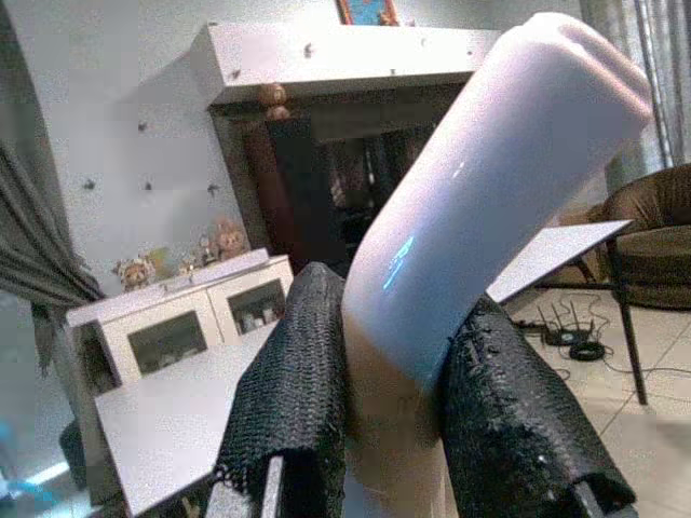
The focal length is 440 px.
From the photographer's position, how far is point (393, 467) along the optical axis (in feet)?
0.26

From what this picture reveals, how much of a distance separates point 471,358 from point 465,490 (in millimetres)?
18

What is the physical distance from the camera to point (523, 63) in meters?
0.06

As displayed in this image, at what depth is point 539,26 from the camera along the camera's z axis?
64mm

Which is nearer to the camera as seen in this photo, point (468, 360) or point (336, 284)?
point (468, 360)

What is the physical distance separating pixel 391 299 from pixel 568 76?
0.04 metres

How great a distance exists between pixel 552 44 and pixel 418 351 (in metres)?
0.05

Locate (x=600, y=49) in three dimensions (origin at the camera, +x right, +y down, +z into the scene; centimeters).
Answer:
(3.8, -3.1, 6.4)

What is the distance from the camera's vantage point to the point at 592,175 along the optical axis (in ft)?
0.22

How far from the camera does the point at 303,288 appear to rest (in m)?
0.08

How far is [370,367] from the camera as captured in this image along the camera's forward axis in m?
0.07

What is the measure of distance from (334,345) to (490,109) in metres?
0.04

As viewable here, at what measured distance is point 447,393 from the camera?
2.67 inches

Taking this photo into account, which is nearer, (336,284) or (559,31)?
(559,31)

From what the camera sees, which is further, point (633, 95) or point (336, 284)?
point (336, 284)

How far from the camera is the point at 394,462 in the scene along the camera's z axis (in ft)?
0.26

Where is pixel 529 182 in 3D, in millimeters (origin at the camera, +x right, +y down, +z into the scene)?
(27, -11, 65)

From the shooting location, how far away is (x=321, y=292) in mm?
81

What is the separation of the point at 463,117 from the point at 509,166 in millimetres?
11

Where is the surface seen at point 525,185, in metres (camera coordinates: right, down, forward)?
(0.026, -0.011, 0.065)
